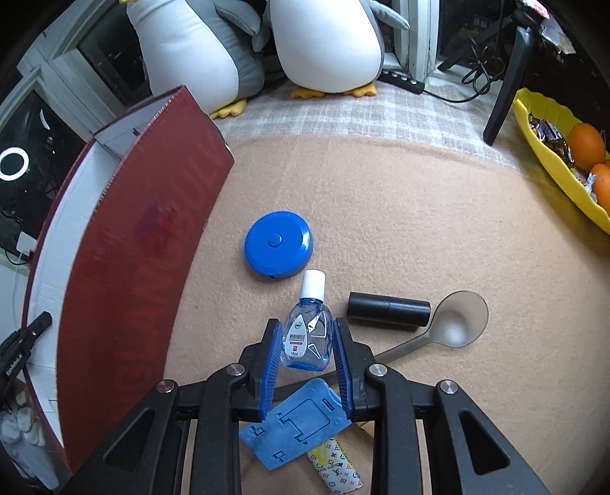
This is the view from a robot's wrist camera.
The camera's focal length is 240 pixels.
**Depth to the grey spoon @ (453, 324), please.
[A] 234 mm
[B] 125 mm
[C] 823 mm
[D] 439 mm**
B

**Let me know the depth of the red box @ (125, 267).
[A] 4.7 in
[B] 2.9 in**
A

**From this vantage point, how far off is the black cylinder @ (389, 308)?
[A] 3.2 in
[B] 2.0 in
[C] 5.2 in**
C

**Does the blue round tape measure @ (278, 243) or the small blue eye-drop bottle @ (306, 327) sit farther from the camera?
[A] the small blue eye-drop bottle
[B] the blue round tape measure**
B

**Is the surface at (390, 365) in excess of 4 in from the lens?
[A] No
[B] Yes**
B

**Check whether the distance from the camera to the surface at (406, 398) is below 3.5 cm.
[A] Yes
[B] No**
B

